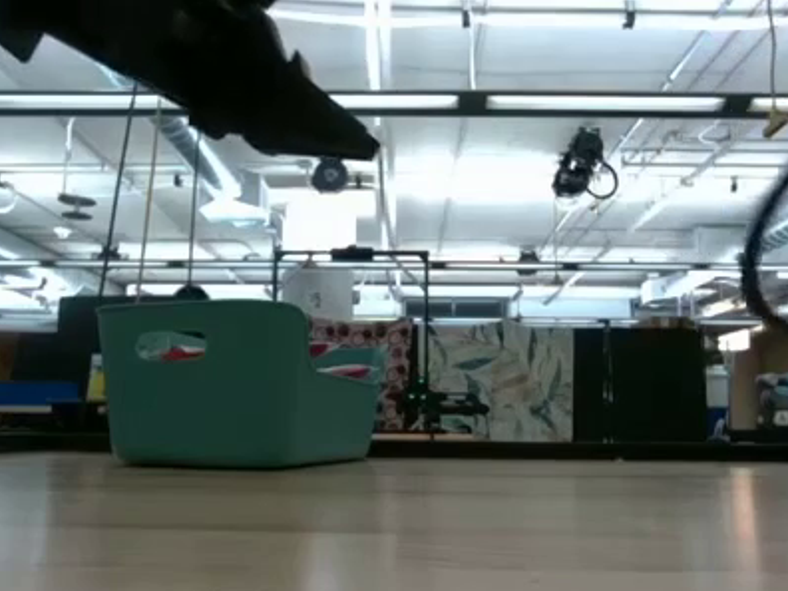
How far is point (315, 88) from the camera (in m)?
0.32
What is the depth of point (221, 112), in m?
0.31
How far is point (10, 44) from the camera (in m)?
0.35
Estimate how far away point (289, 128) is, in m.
0.32
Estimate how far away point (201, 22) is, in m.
0.32
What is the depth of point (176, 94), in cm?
28.6
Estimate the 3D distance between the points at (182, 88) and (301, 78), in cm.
6.4
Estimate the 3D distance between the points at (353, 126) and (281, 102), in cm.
3.7
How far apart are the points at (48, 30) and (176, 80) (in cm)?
8.7
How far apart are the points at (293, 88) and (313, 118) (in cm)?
1.7
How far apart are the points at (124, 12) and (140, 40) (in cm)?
1.3
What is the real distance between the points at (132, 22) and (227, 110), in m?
0.06
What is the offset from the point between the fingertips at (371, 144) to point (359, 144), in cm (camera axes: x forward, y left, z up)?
-1.7, 0.5, -0.5
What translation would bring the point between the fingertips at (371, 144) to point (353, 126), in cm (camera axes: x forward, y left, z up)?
-1.9, 0.8, 0.3
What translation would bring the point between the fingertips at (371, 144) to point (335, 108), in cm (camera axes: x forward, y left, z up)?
-2.3, 1.7, 1.1
